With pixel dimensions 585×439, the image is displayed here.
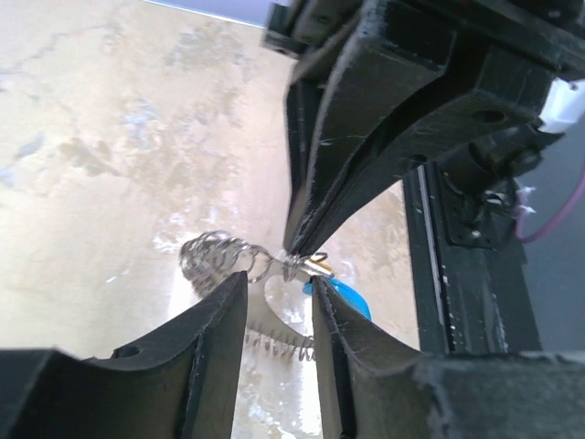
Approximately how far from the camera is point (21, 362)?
0.033m

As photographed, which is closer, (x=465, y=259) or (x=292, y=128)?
(x=292, y=128)

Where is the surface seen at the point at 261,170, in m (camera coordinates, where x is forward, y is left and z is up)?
(0.439, 0.045, 0.064)

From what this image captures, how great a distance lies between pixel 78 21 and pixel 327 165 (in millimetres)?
530

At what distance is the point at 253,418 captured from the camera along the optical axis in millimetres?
319

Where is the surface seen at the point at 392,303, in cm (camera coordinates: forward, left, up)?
(40.0, -10.6, -9.1)

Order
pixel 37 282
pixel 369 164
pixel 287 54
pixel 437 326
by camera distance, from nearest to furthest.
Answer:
pixel 369 164 < pixel 287 54 < pixel 37 282 < pixel 437 326

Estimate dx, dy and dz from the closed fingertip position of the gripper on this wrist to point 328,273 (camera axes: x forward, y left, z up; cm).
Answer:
(4.1, -2.4, -0.3)

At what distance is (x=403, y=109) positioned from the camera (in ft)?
0.360

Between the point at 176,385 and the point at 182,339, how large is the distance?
19 millimetres

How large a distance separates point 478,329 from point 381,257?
13.5cm

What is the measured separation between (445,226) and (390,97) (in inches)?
15.67

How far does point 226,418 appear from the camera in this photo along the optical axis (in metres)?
0.108

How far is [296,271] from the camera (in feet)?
0.592

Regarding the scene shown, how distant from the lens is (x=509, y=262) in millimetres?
453

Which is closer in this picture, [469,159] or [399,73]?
[399,73]

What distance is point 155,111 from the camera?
1.448 ft

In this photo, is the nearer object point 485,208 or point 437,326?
point 437,326

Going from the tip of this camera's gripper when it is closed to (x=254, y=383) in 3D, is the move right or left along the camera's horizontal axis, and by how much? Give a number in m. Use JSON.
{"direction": "left", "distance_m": 0.033}

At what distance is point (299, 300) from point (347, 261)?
0.248 ft

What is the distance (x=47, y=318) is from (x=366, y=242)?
333 mm

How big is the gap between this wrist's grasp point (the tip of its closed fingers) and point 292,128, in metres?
0.072

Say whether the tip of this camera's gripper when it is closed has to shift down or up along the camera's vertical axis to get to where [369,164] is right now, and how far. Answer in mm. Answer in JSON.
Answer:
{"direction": "up", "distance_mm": 45}

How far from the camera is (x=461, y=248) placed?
449 mm

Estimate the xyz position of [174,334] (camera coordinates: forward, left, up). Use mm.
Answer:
(83, 29, -26)

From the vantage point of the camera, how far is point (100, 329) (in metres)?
0.322

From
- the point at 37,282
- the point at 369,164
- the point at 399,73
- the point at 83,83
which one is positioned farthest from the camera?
the point at 83,83
